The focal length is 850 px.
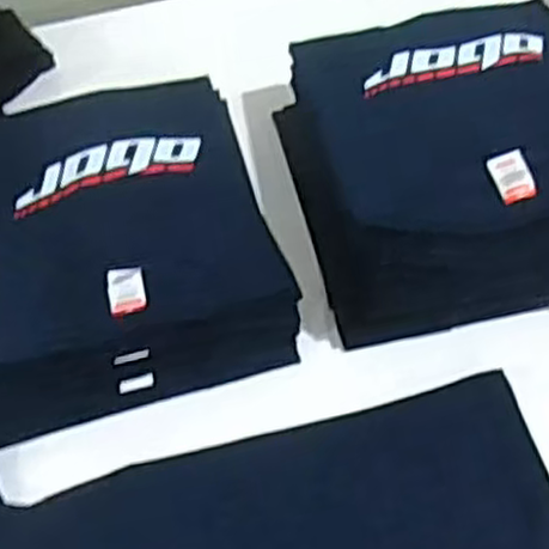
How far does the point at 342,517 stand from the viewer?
694mm

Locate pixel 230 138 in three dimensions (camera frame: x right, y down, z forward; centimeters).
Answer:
(-4.8, -14.7, 92.8)

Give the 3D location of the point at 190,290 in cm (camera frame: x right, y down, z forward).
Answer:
(-7.7, 1.5, 78.5)

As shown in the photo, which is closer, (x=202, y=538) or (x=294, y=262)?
(x=202, y=538)

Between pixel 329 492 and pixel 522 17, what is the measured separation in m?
0.553

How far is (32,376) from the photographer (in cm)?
76.2

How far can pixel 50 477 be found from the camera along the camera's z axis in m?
0.740

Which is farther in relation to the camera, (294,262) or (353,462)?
(294,262)

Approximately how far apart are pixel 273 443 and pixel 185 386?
0.099 metres

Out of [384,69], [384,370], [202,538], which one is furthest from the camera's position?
[384,69]

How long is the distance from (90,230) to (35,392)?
0.548ft

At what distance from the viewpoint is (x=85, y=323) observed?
77.1 cm

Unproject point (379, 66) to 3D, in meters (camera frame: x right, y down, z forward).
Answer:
(0.108, -0.212, 0.870)

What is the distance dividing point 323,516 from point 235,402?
139 mm

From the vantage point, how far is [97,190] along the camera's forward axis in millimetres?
863

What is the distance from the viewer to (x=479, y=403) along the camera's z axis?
733mm

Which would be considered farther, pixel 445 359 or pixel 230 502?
pixel 445 359

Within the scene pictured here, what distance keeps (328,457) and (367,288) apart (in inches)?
6.58

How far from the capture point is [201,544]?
27.28 inches

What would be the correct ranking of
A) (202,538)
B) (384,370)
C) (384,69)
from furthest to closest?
(384,69)
(384,370)
(202,538)

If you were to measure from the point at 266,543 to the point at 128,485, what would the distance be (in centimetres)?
13.2

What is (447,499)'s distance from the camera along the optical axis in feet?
2.227

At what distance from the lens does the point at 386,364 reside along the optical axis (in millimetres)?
785
